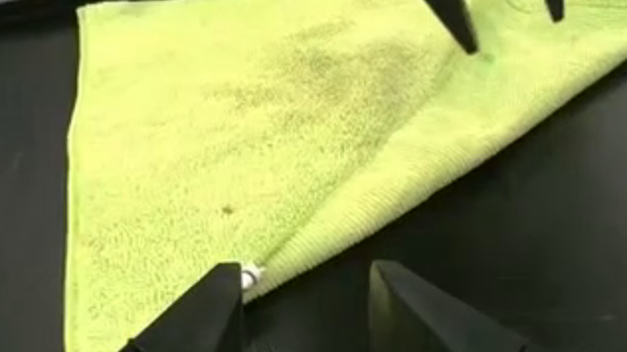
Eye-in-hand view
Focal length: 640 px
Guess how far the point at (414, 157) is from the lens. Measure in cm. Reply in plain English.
The camera is 26.3 cm from the point at (414, 157).

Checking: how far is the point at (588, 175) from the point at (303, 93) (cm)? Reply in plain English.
Looks like 13.0 cm.

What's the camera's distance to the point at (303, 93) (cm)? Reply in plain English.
31.5 cm.

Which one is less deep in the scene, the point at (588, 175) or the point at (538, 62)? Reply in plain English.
That would be the point at (588, 175).

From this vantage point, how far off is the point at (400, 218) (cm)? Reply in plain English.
Approximately 25.4 cm.

